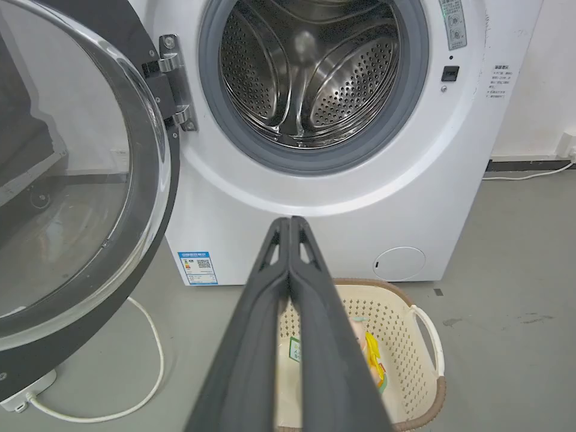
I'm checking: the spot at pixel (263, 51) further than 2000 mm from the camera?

No.

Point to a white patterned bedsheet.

I can't spot any white patterned bedsheet.

